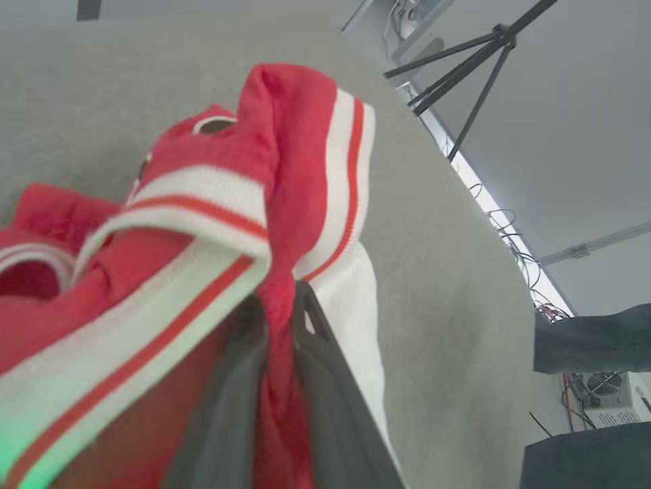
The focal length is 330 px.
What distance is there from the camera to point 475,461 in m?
0.27

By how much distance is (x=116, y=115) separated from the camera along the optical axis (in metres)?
0.18

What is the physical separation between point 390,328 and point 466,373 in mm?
101

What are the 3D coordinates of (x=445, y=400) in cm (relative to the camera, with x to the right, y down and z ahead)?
(8.9, 11.7, 26.5)

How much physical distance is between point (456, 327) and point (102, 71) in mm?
339

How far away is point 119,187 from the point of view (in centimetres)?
15.7

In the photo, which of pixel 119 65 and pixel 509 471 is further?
pixel 509 471

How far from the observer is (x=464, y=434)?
267mm

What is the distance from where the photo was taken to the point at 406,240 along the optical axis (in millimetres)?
324

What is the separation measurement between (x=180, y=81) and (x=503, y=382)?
391 millimetres

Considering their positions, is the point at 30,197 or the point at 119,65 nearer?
the point at 30,197

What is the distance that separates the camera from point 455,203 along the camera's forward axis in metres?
0.45

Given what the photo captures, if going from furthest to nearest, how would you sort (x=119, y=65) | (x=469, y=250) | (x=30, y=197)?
(x=469, y=250), (x=119, y=65), (x=30, y=197)

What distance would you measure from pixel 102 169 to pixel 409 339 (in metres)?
0.23

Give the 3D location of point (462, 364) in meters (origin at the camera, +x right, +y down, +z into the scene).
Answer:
(0.115, 0.102, 0.303)

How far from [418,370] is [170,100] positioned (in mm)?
256

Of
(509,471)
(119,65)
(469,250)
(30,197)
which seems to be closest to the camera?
(30,197)

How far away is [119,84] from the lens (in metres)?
0.19

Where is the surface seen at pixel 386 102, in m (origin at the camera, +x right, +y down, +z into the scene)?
(0.081, -0.190, 0.456)

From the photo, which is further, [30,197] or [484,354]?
[484,354]

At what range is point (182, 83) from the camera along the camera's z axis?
224 millimetres

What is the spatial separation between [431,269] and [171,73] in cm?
27.7

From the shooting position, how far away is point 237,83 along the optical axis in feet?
0.86
